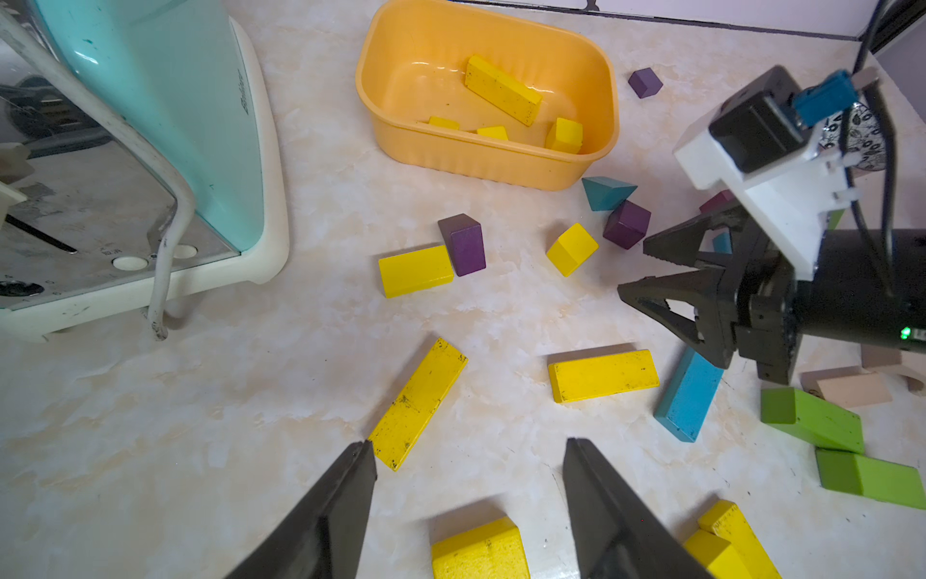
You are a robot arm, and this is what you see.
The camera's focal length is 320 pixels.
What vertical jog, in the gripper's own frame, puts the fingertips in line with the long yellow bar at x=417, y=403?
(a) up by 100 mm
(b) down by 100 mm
b
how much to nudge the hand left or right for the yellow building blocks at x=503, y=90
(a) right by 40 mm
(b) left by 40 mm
a
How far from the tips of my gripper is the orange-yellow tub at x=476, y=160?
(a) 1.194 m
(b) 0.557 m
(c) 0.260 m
c
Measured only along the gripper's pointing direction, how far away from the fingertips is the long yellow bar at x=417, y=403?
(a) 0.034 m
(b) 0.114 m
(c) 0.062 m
b
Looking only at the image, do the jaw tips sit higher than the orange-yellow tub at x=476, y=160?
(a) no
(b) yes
a
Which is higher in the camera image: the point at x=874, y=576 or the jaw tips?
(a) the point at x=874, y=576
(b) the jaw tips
b
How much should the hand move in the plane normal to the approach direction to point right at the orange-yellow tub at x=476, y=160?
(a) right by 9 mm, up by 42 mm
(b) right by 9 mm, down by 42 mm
a
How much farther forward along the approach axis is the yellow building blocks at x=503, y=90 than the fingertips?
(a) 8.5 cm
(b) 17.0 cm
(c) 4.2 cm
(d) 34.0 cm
d
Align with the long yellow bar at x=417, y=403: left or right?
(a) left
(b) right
a
